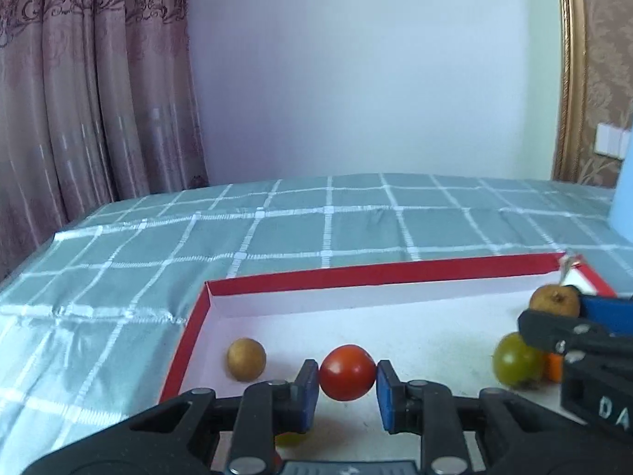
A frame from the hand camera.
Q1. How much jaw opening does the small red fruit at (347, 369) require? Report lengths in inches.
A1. About 1.0 in.

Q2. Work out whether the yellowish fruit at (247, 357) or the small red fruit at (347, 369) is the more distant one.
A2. The yellowish fruit.

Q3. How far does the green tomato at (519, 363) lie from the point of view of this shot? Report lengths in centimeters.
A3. About 18.4 cm.

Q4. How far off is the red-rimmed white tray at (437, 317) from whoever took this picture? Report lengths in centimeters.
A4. About 25.8 cm.

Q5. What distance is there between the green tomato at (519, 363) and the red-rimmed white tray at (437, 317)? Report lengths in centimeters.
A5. About 8.4 cm.

